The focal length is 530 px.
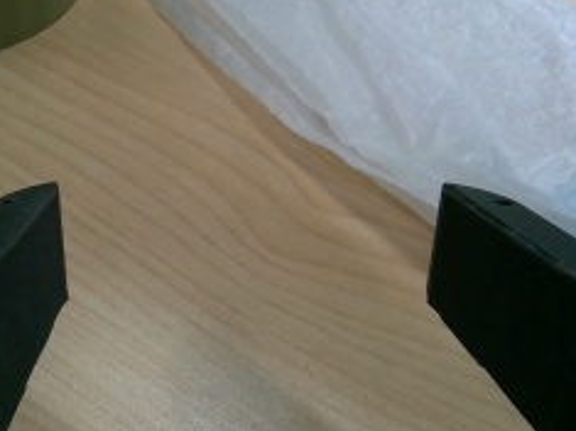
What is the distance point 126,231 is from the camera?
15.7 centimetres

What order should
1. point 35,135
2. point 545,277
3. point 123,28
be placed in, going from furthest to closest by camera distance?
1. point 123,28
2. point 35,135
3. point 545,277

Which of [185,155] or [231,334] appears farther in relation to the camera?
[185,155]

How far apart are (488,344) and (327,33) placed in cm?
19.3

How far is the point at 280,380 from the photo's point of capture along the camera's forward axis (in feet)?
0.456

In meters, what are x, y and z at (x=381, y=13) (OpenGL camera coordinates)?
(0.046, 0.103, -0.275)

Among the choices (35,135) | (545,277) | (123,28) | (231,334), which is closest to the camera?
(545,277)

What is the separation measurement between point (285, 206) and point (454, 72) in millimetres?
122

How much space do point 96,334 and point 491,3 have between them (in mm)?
277

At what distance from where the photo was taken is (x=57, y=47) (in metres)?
0.206

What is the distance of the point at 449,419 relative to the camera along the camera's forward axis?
14.4 cm

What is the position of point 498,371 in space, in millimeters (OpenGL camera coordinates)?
(32, -24, -90)

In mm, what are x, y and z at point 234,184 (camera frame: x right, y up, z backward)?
(-19, 10, -179)

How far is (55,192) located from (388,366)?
10.0 centimetres

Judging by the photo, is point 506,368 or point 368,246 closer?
point 506,368

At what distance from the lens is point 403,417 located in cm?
14.1

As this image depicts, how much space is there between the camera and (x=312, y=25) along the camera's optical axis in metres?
0.255

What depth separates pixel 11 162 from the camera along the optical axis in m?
0.163

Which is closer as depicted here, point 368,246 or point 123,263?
point 123,263

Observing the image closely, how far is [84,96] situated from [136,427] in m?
0.124

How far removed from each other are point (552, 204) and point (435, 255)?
11.4cm

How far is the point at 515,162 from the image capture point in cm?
21.7

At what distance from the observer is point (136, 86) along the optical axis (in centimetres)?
20.0
